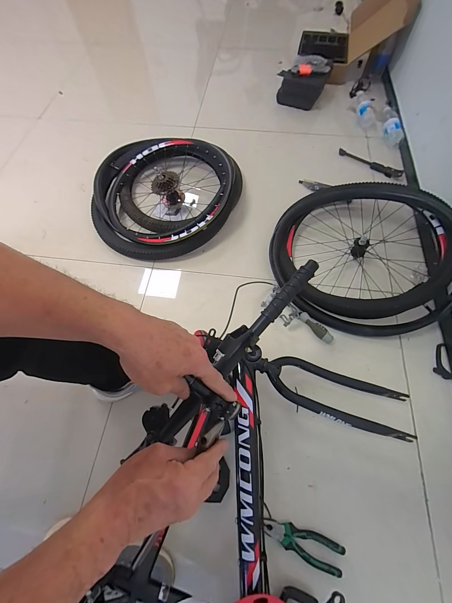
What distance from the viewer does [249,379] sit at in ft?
1.957

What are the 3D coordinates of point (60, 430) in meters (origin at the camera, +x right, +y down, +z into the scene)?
(-0.509, 0.396, 0.780)

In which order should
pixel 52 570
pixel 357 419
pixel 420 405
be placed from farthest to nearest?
pixel 420 405 > pixel 357 419 > pixel 52 570

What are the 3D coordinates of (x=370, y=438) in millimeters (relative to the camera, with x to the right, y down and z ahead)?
(365, 346, 641)

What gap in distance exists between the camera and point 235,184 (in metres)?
0.926

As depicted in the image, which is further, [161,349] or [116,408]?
[116,408]

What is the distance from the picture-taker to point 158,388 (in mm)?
274

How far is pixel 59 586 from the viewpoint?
0.646ft

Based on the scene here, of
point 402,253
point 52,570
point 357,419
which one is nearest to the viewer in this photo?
point 52,570

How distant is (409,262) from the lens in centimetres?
78.3

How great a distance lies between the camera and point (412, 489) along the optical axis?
595 millimetres

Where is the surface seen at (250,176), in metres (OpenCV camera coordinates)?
(0.120, -0.618, 1.259)

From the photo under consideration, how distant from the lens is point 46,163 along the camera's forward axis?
45.08 inches

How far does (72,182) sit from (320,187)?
1.026m

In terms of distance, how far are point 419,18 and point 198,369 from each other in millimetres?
1525

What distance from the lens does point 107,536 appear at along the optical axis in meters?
0.228

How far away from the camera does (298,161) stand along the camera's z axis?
3.812ft

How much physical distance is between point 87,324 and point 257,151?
4.021 ft

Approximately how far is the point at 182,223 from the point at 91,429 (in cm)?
74.6

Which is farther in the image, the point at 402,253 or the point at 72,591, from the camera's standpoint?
the point at 402,253

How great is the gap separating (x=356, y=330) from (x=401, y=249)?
11.91 inches

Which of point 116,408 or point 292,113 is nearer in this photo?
point 116,408

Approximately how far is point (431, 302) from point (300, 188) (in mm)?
612
